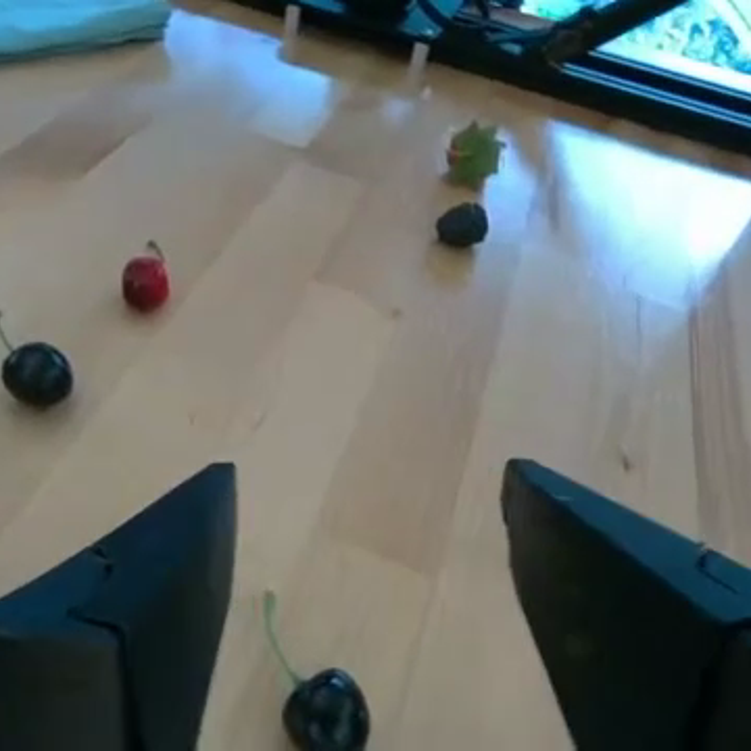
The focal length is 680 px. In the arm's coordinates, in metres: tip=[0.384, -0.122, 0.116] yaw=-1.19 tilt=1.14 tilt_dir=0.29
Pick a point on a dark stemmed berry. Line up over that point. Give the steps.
Dark stemmed berry: pixel (326, 708)
Spot straight below the gripper: (249, 739)
Offset right in the image ≈ 0.019 m
Offset up in the image ≈ 0.004 m
Image right, in the arm's axes = (cos(yaw), sin(yaw)) = (cos(-1.19), sin(-1.19)) = (0.372, -0.928)
Image up, in the arm's axes = (-sin(yaw), cos(yaw)) = (0.928, 0.372)
Move = offset right * image right + offset up * image up = 0.019 * (0.372, -0.928) + 0.004 * (0.928, 0.372) = (0.011, -0.016) m
New position = tip + move = (0.384, -0.122) + (0.011, -0.016) = (0.395, -0.138) m
Distance to move = sqrt(0.011^2 + (-0.016)^2) = 0.019 m
Lined up to begin with (within 0.02 m)? 0.019 < 0.02, so yes
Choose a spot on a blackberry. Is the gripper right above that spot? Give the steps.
Blackberry: pixel (459, 222)
Spot straight below the gripper: (249, 739)
Offset right in the image ≈ 0.096 m
Offset up in the image ≈ 0.253 m
Image right, in the arm's axes = (cos(yaw), sin(yaw)) = (cos(-1.19), sin(-1.19)) = (0.372, -0.928)
Image up, in the arm's axes = (-sin(yaw), cos(yaw)) = (0.928, 0.372)
Move = offset right * image right + offset up * image up = 0.096 * (0.372, -0.928) + 0.253 * (0.928, 0.372) = (0.270, 0.005) m
New position = tip + move = (0.384, -0.122) + (0.270, 0.005) = (0.654, -0.117) m
Distance to move = sqrt(0.270^2 + 0.005^2) = 0.270 m
Lined up (within 0.02 m)? 0.270 >= 0.02, so no
